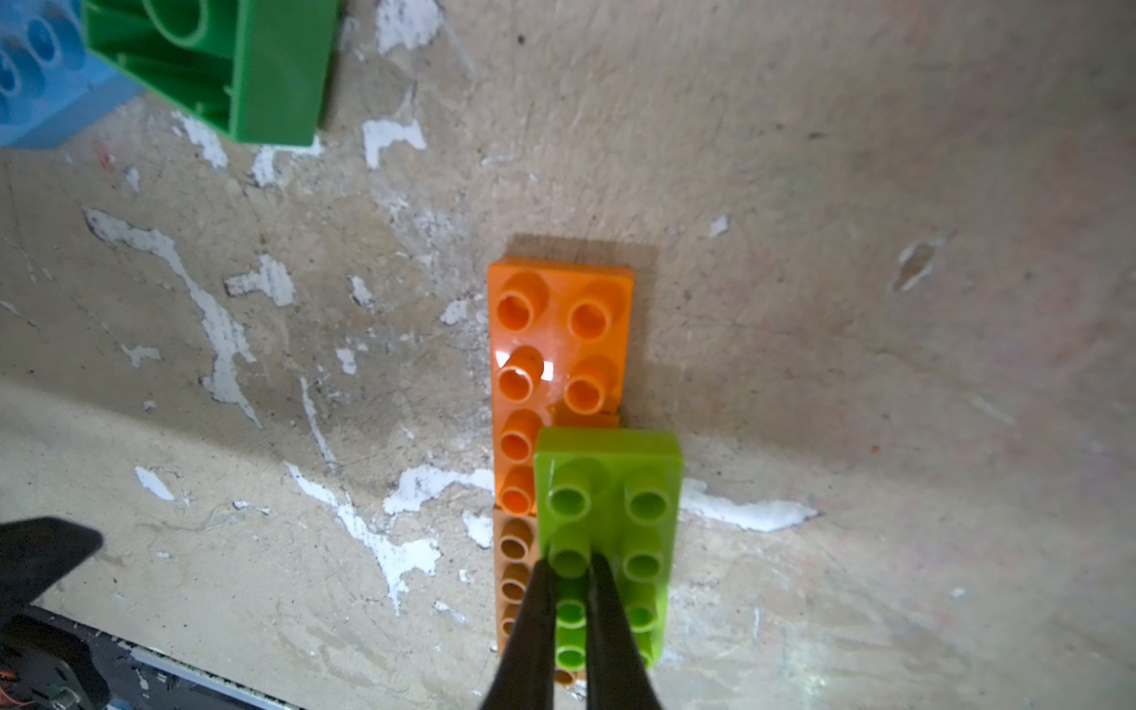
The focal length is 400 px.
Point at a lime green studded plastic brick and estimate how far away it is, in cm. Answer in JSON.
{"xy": [609, 474], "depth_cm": 8.5}
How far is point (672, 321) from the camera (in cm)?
9.2
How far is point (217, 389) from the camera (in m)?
0.132
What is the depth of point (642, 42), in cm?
7.4
